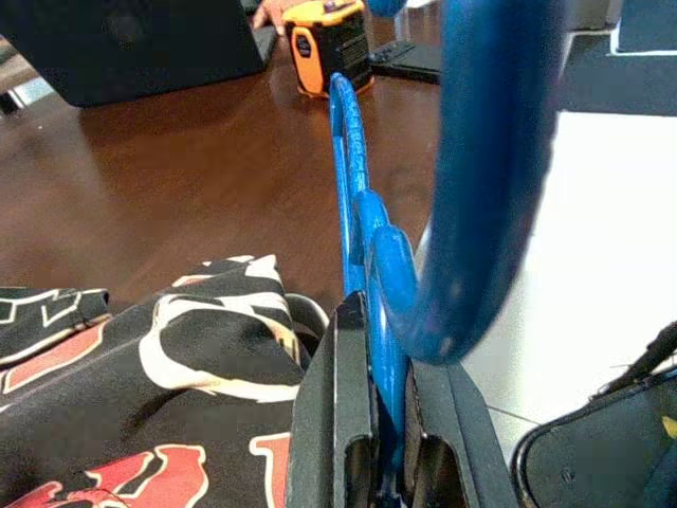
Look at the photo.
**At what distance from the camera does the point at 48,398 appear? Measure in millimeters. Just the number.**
144

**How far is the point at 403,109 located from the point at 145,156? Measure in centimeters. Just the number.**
26.7

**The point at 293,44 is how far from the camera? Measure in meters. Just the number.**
0.434

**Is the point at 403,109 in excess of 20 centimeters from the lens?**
yes

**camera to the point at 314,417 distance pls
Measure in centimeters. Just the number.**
6.8

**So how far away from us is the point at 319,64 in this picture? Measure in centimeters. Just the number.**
42.8

